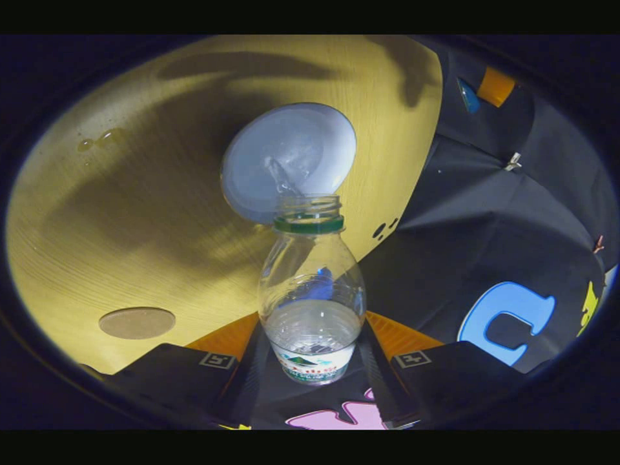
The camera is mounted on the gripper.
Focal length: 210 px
<question>Report the point-to-point distance between the spot at pixel column 464, row 343 and the spot at pixel column 201, row 360. In metres, please.</question>
<answer>0.119</answer>
<question>Report the point-to-point distance between the spot at pixel column 464, row 343 and the spot at pixel column 221, row 385. In metres, please.</question>
<answer>0.107</answer>
<question>Report the point-to-point distance between the spot at pixel column 230, row 386 and the spot at pixel column 214, row 374. In metres, please.</question>
<answer>0.009</answer>
<question>Tell me the distance from the viewpoint to the spot at pixel column 201, row 360. In metres, please.</question>
<answer>0.064</answer>
<question>which one closer to camera, the spot at pixel column 320, row 347 or the spot at pixel column 230, row 386?</question>
<answer>spot at pixel column 230, row 386</answer>
<question>Estimate how far from the lens the spot at pixel column 221, row 385 is. In metres, please.</question>
<answer>0.051</answer>
<question>What's the camera's distance to the spot at pixel column 464, row 343 (metres)?</question>
<answer>0.067</answer>
<question>What's the distance to the spot at pixel column 214, row 374 from the camera position (metres)?</question>
<answer>0.057</answer>
